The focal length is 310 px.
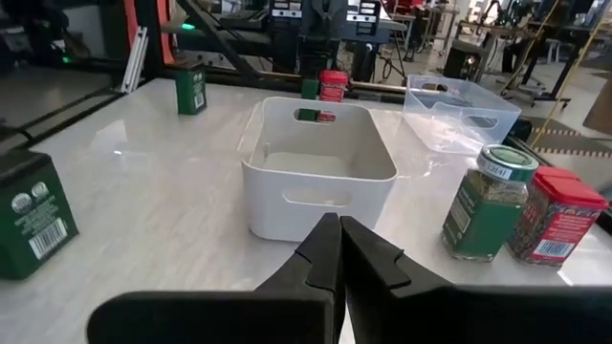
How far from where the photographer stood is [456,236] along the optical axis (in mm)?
298

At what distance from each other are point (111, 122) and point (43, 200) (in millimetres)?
300

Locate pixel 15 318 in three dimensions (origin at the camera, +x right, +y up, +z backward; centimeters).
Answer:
(-19.9, -9.8, -21.0)

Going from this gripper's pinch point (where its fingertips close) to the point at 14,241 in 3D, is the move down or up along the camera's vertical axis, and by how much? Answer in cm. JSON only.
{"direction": "down", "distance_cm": 2.8}

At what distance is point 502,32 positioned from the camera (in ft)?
9.606

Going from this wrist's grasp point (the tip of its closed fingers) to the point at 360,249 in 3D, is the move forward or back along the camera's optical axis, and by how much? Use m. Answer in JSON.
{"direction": "back", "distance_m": 0.032}

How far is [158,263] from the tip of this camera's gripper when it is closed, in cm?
21.5

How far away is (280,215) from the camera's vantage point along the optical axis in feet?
0.902

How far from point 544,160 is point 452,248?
326 mm

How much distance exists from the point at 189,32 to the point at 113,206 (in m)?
0.697

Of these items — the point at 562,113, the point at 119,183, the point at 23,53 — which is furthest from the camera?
the point at 562,113

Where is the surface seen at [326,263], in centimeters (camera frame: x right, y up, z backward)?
(0.4, -2.0, -7.0)

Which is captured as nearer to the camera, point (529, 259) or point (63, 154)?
point (529, 259)

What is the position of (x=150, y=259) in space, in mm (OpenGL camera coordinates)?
(-137, -73, -265)

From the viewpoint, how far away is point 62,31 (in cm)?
67.9

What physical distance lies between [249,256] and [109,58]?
0.721 metres

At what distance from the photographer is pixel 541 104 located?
2866mm

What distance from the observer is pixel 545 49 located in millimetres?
2952

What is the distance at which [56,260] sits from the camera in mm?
254

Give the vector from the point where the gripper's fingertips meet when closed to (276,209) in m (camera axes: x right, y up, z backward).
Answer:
(-0.039, -0.012, -0.161)

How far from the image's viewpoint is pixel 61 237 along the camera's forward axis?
0.254m

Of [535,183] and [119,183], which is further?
[119,183]

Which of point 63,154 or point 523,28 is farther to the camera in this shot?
point 523,28

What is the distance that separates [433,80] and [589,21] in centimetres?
314.6

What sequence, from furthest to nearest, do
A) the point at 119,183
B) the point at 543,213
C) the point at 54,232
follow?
1. the point at 119,183
2. the point at 543,213
3. the point at 54,232

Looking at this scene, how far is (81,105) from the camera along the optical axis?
1.720 ft

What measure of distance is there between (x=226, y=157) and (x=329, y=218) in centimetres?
35.4
